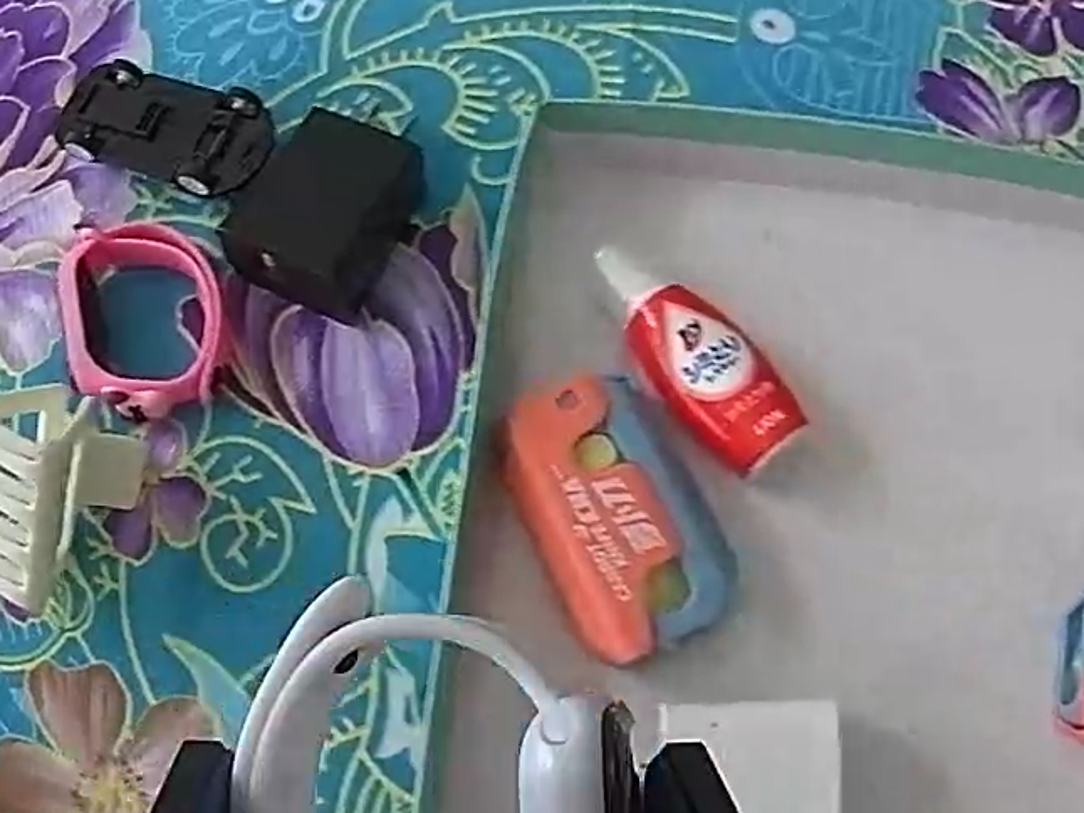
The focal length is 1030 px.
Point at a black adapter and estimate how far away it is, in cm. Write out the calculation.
Position in the image: (331, 209)
Endpoints: (257, 173), (395, 243)
Apparent span = √((395 − 257)² + (243 − 173)²) = 155 px
Real span ≈ 4.5 cm
Distance = focal length × real span ÷ apparent span = 1030 × 4.5 ÷ 155 = 29.9 cm
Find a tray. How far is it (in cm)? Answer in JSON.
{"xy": [1027, 225], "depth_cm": 26.8}
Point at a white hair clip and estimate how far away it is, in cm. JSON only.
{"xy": [29, 494], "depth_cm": 24.3}
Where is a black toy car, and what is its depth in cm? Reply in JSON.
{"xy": [171, 125], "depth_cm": 29.6}
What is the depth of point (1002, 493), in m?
0.25
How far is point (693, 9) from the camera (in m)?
0.30
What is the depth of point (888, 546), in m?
0.25
